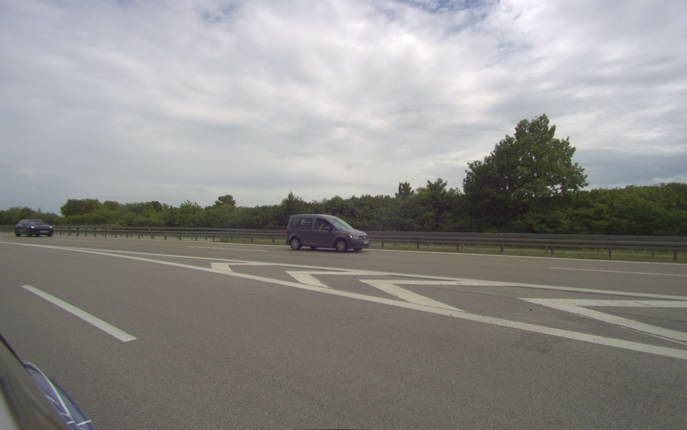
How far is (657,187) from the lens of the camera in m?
31.2

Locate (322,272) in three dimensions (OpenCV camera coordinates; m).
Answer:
(-0.43, 1.58, 9.85)

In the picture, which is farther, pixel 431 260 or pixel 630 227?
pixel 630 227

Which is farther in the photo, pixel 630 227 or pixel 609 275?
pixel 630 227

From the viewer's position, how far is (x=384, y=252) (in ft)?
57.6

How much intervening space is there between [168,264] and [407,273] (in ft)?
26.4

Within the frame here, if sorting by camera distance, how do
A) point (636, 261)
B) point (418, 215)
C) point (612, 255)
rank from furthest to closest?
point (418, 215) > point (612, 255) > point (636, 261)

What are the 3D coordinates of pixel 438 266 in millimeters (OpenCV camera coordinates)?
(3204, 1616, 11358)

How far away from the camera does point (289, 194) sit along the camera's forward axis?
48.0 meters

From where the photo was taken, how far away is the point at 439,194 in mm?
40590

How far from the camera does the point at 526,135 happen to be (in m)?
32.9

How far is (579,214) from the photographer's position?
31.8 m

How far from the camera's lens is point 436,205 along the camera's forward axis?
130 ft

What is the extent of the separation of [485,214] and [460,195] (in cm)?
417

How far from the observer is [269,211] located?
169 feet

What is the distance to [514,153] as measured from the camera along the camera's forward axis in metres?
36.0

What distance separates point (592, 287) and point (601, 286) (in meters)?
0.41

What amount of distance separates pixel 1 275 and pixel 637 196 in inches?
1534

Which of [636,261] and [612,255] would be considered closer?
[636,261]

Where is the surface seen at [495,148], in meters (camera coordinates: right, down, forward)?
(16.10, -6.46, 36.58)

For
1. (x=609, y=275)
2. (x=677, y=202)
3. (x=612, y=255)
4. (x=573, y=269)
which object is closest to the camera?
(x=609, y=275)

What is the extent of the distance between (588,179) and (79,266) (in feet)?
128

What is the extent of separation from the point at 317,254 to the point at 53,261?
10185mm
